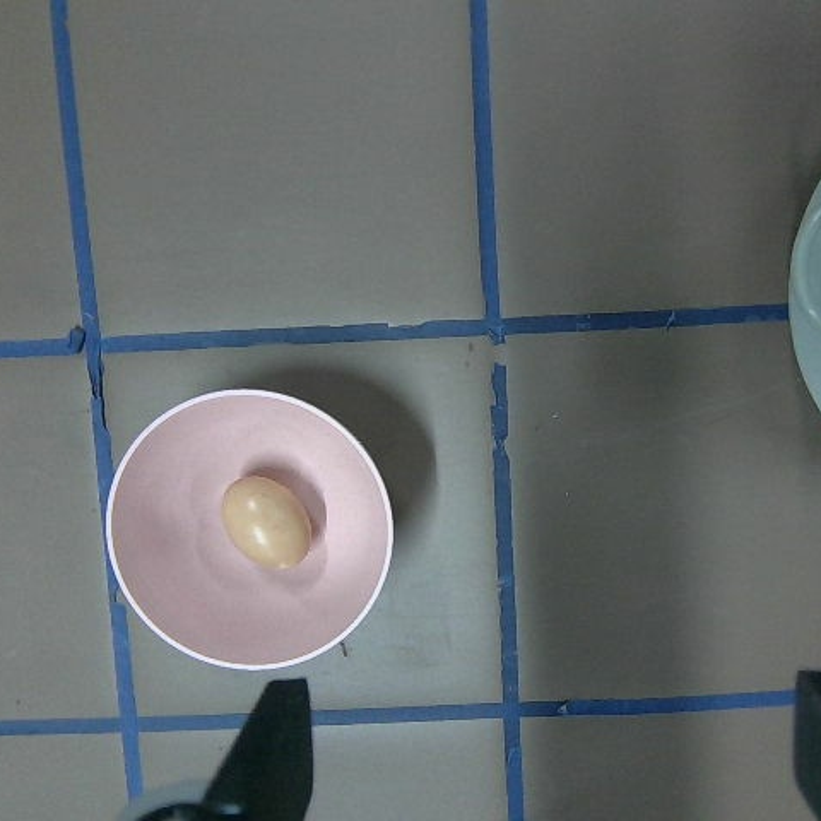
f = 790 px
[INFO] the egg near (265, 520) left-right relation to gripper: left
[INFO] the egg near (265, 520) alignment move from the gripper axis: left 13.8 cm / down 3.5 cm
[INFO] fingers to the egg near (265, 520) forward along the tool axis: 28.3 cm
